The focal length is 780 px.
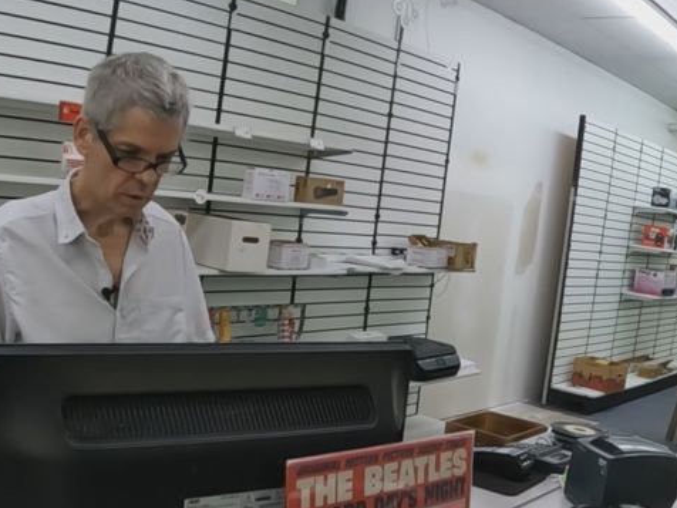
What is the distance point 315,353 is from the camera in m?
1.13

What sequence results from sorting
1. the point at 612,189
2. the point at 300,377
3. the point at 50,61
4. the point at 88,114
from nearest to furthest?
the point at 300,377, the point at 88,114, the point at 50,61, the point at 612,189

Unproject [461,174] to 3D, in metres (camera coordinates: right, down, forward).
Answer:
(0.94, -0.59, 5.83)

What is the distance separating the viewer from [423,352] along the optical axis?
9.33 feet

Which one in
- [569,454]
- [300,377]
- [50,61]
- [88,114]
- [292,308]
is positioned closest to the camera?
[300,377]

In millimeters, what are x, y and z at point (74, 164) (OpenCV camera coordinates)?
(-1059, -356, 3374)

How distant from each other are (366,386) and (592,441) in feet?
3.38

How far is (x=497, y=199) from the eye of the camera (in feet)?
20.6

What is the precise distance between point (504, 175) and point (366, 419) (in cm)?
538

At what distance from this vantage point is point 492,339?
21.1ft

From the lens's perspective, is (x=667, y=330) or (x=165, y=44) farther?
(x=667, y=330)

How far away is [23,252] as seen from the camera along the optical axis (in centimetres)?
182

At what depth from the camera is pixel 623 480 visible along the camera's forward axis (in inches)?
72.0

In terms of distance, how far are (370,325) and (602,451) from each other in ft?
10.7

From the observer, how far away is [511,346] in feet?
22.0

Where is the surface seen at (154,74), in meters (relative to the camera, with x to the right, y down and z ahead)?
(-0.38, -0.37, 1.73)

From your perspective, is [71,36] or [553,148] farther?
[553,148]

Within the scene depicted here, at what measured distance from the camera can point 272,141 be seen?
4.24 metres

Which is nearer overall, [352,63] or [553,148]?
[352,63]

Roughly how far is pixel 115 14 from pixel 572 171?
4539mm

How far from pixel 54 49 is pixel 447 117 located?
2716 millimetres

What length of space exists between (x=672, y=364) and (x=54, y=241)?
337 inches

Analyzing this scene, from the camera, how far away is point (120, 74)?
1.74 metres
